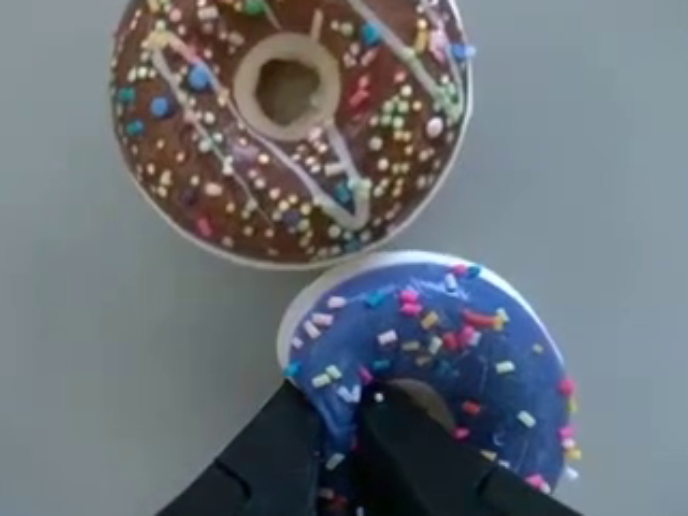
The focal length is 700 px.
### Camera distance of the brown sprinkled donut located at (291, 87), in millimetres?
~91 millimetres

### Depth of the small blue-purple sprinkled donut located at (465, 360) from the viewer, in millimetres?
~96 millimetres

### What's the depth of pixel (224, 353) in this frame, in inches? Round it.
~4 inches

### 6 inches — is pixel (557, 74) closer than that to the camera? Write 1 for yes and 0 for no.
1

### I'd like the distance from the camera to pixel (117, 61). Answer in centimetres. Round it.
~9 centimetres

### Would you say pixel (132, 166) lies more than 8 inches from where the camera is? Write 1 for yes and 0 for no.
0

